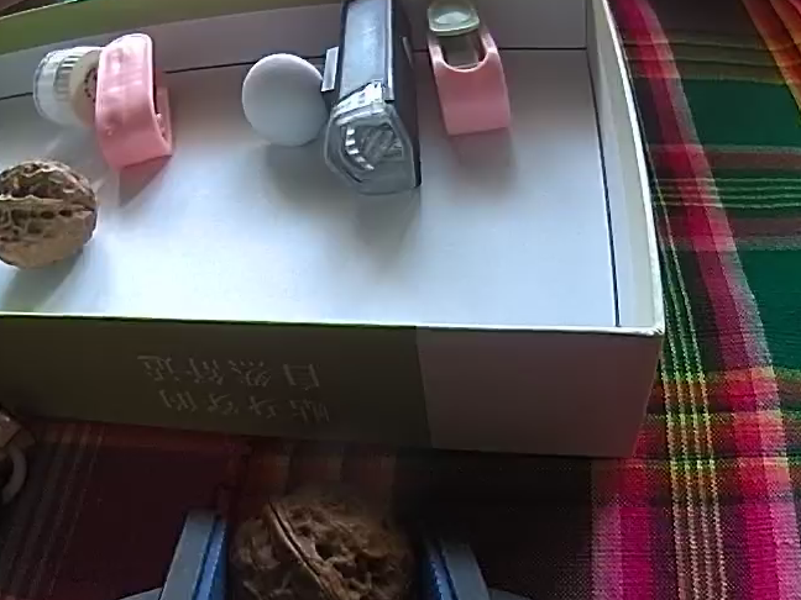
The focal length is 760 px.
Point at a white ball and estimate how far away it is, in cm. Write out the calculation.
Position in the image: (282, 96)
Endpoints: (283, 53), (283, 145)
Size in the image = 145 - 53 = 92 px
Real size ~ 2.5 cm
Distance from the camera = focal length * real size / size in the image = 760 * 2.5 / 92 = 20.7 cm
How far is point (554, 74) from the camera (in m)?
0.209
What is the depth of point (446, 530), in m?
0.113
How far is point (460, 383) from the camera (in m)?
0.121
